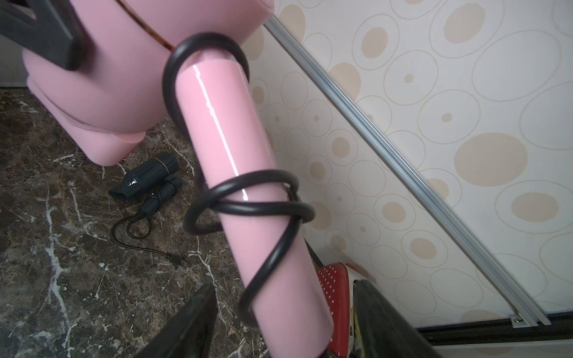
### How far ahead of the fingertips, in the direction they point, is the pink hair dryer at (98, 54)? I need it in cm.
approx. 3.2 cm

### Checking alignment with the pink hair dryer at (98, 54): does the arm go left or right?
left

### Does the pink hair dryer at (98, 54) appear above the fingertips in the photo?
yes

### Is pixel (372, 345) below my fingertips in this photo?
yes

